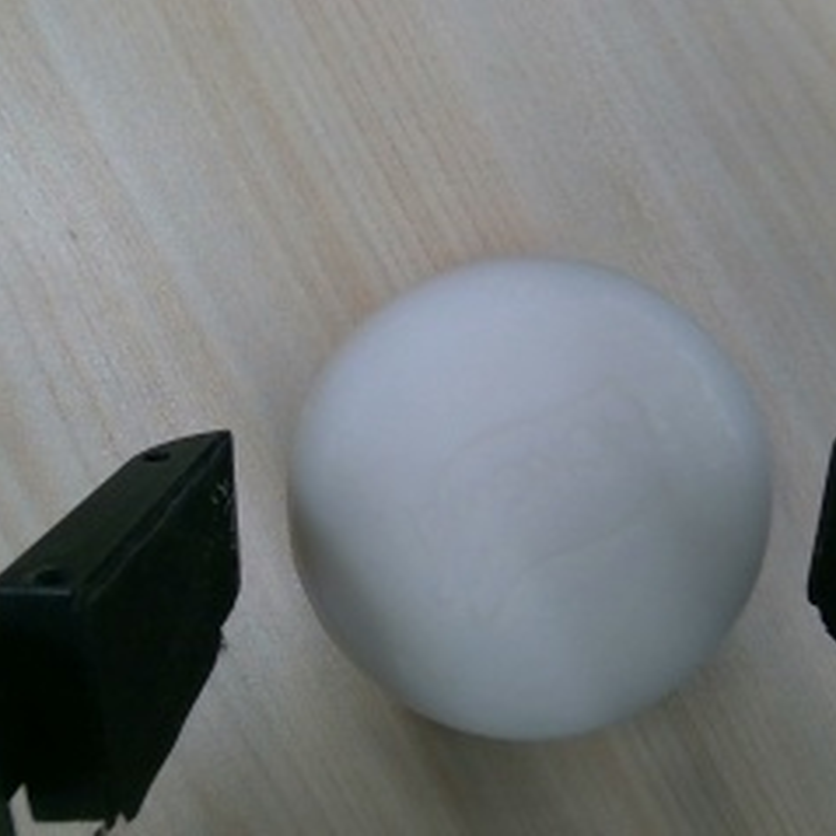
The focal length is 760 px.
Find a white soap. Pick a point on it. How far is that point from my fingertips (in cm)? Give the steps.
Where the fingertips would meet: pixel (510, 460), depth: about 11.2 cm
White soap: pixel (529, 494), depth: about 9.7 cm
Ahead = object depth - fingertip depth = 9.7 - 11.2 = -1.5 cm
Right of the fingertips: about 0.1 cm
Down from the fingertips: about 0.4 cm
Straight-line distance = sqrt(ahead^2 + right^2 + down^2) = sqrt((-1.5)^2 + 0.1^2 + 0.4^2) = 1.6 cm
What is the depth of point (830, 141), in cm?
13.1
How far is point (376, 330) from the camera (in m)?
0.099
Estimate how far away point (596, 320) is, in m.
0.096
